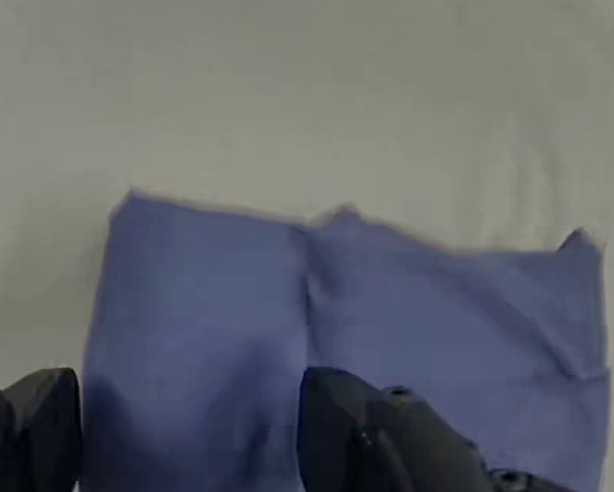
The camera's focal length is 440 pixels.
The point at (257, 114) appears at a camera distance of 254 mm.
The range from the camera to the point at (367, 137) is 256 mm.
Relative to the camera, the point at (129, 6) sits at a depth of 263 mm.
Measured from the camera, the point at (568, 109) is 272 mm away.
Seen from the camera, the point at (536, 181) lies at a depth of 254 mm.
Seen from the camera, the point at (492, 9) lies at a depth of 291 mm.
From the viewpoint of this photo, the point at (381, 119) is 258 mm away.
